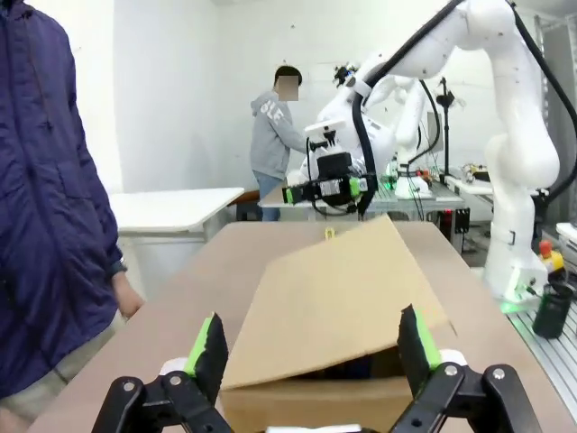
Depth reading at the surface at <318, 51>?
291.5 centimetres

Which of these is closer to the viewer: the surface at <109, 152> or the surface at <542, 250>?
The surface at <542, 250>

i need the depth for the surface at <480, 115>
285.8 centimetres

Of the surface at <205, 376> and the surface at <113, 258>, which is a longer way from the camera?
The surface at <113, 258>

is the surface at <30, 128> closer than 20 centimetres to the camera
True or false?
False

